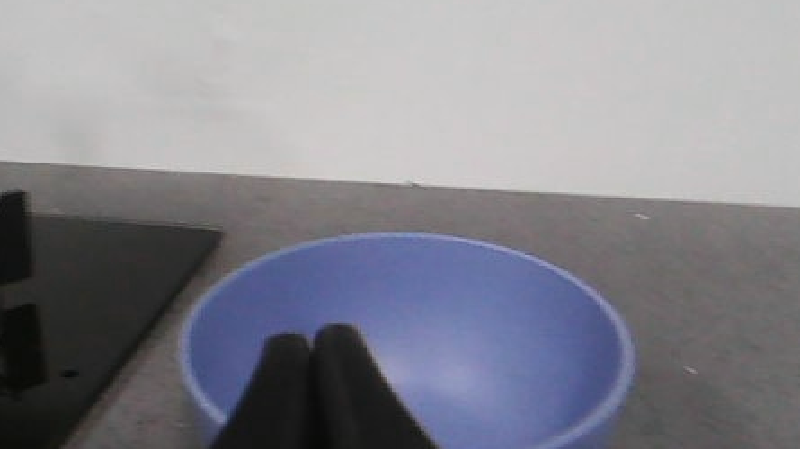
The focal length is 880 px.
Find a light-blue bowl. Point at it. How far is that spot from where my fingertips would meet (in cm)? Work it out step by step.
Where the fingertips would meet: at (321, 396), depth ≈ 11.7 cm
Light-blue bowl: at (498, 347), depth ≈ 36.6 cm
Ahead = object depth - fingertip depth = 36.6 - 11.7 = 24.9 cm
Right of the fingertips ≈ 7.5 cm
Down from the fingertips ≈ 4.7 cm
Distance = sqrt(ahead^2 + right^2 + down^2) = sqrt(24.9^2 + 7.5^2 + 4.7^2) = 26.4 cm
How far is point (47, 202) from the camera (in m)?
0.604
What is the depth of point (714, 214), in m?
0.560
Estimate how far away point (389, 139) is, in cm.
61.9
